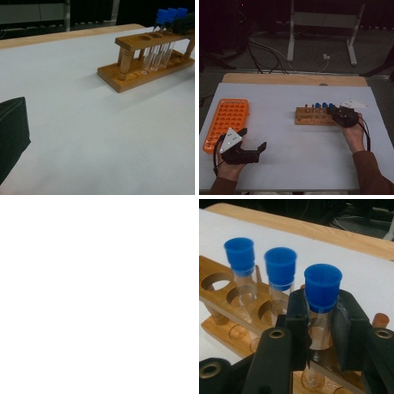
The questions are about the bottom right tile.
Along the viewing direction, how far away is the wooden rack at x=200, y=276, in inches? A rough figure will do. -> ~6 inches.
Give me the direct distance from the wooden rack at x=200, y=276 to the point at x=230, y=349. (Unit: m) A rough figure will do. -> ~0.08 meters.
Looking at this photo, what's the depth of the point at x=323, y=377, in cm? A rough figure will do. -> ~16 centimeters.
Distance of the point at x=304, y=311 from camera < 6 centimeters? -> No.
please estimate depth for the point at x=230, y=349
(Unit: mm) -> ~194 millimeters.
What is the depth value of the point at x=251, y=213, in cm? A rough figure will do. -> ~51 centimeters.
